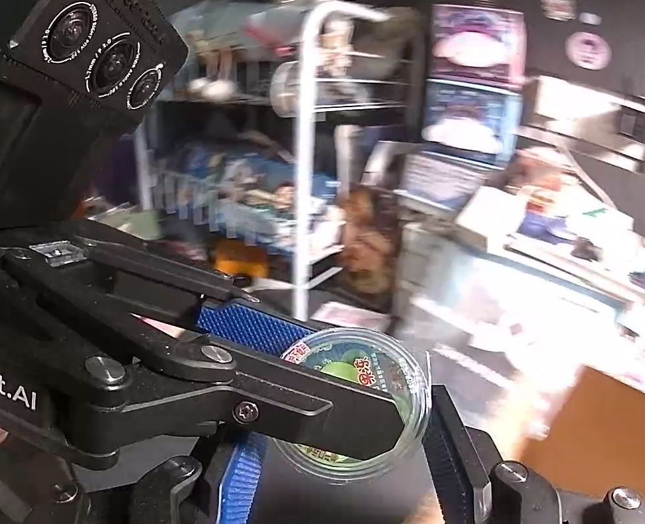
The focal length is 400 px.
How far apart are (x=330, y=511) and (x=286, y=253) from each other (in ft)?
0.991

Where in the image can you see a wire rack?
(305,140)

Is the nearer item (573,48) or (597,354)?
(597,354)

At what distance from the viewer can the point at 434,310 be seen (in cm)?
39.4

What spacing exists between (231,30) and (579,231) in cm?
46.0

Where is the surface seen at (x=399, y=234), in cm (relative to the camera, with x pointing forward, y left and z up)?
(47.5, -9.2, 3.3)

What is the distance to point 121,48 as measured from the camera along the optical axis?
101 mm

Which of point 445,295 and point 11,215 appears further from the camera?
point 445,295

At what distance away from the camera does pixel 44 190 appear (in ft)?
0.346

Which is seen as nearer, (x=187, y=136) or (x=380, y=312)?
(x=380, y=312)

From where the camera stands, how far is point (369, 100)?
507mm

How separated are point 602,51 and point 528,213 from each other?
0.861ft

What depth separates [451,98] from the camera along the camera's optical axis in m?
0.397

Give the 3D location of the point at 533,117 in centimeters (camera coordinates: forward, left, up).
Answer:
(47.1, -28.4, 20.2)

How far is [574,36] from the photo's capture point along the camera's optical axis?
1.265 ft

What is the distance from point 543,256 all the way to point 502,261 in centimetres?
4.3

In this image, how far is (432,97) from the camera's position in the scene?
409mm

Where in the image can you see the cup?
(375,376)

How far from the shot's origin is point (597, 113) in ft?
1.367
